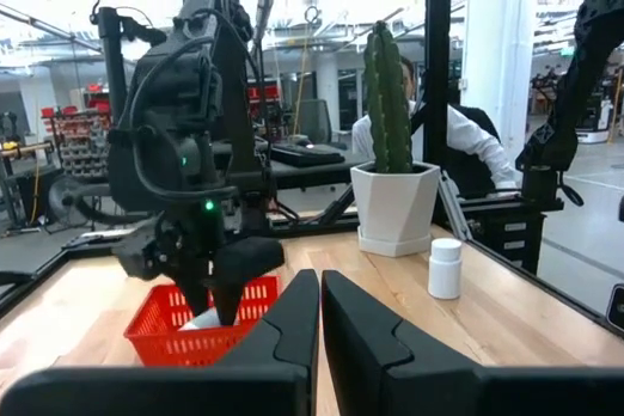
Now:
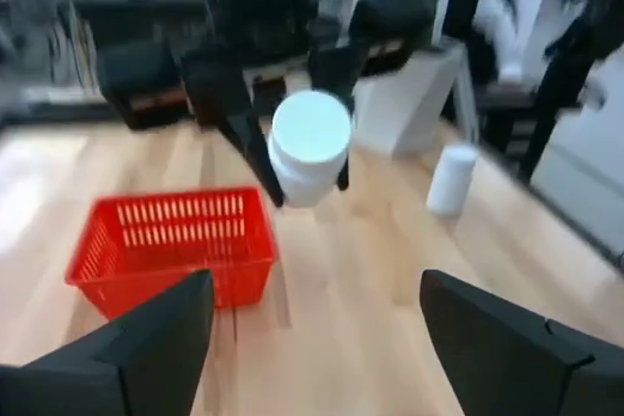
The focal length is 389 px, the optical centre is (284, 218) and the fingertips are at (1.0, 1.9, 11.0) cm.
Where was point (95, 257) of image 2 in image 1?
[149, 325]
